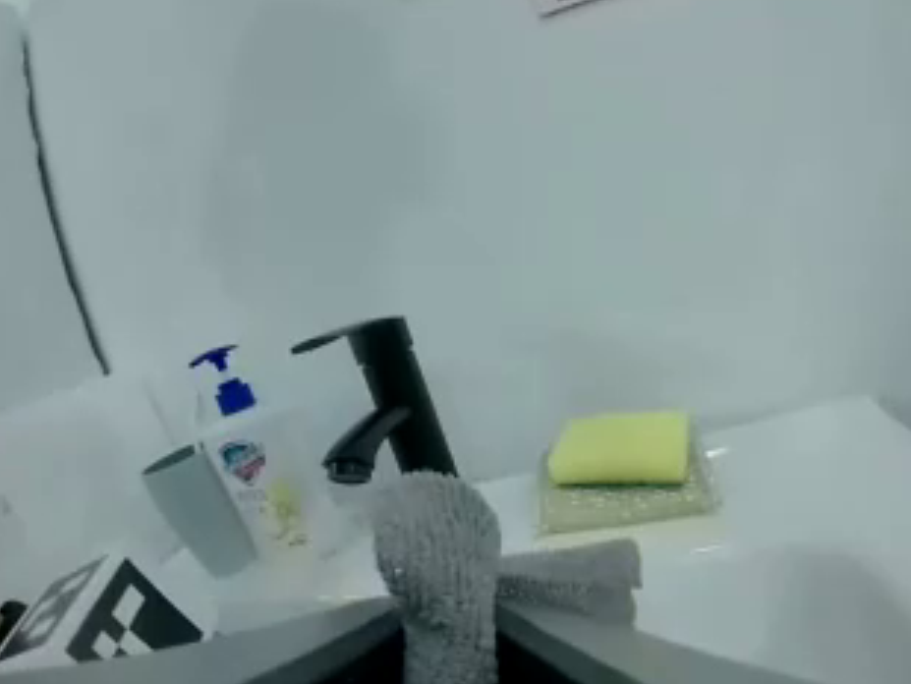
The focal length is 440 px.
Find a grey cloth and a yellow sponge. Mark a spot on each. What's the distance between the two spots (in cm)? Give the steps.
Grey cloth: at (449, 526), depth ≈ 9.3 cm
Yellow sponge: at (620, 446), depth ≈ 29.9 cm
Offset in the image plane ≈ 11.9 cm
Depth offset = 29.9 - 9.3 = 20.6 cm
Total distance = sqrt(offset in the image plane^2 + depth offset^2) = sqrt(11.9^2 + 20.6^2) = 23.8 cm
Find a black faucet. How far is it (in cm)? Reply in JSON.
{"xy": [405, 420], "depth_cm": 30.3}
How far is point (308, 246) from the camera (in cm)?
41.3
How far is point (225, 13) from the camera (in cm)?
37.3
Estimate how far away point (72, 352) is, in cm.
50.5
